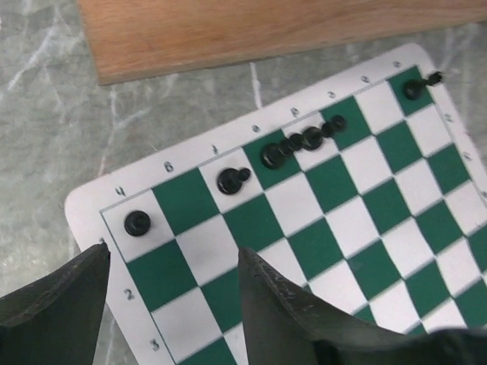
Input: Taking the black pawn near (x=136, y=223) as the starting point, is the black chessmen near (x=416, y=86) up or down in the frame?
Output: up
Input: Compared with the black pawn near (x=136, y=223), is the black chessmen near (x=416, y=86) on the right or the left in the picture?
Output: right
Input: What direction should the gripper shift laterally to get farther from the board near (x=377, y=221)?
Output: left
